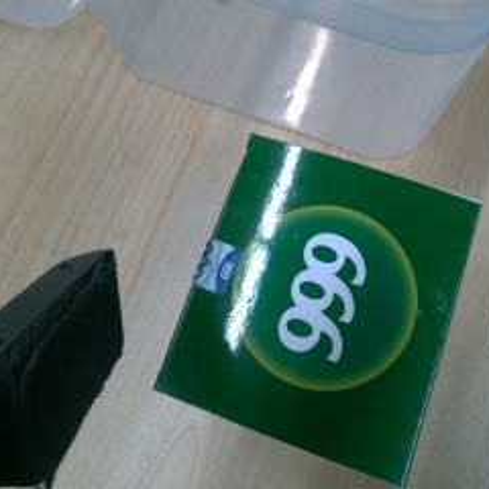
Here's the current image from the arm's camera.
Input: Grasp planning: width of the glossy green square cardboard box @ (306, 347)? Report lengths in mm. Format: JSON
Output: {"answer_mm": 74}
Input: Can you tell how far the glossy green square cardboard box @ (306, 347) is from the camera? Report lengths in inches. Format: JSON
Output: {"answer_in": 5.0}
